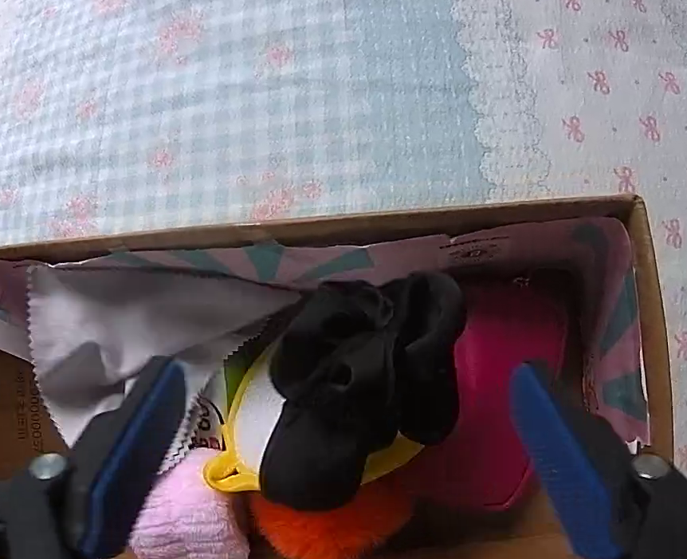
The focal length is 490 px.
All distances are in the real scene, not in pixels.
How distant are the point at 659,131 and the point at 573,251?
0.390ft

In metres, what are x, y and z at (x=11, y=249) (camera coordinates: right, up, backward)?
(-0.167, 0.011, -0.205)

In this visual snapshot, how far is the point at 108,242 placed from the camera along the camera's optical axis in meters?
0.19

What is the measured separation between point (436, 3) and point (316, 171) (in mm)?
134

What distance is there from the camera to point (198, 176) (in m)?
0.29

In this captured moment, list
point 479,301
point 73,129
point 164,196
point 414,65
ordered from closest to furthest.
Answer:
point 479,301
point 414,65
point 164,196
point 73,129

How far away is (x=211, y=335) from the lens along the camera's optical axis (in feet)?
0.75

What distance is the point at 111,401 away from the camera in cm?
22.3

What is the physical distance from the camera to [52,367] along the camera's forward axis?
206 millimetres

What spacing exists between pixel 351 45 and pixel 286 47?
0.145 ft

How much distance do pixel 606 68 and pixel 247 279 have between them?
9.21 inches

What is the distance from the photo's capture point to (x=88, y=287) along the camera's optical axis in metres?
0.21

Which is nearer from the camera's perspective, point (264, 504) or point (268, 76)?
point (264, 504)

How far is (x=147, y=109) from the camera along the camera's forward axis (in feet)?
1.03

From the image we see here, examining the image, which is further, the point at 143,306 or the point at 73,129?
the point at 73,129

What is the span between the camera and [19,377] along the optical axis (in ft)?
0.76

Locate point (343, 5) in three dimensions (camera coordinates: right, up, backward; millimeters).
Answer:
(0, 179, -285)

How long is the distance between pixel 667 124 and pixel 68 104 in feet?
1.42

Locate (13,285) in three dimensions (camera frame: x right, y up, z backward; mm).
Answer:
(-186, -8, -231)

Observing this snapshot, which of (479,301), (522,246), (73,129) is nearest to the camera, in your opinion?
(522,246)

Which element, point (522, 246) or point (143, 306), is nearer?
point (522, 246)

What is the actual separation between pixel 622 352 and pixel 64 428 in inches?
10.21

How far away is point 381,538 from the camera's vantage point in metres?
0.19
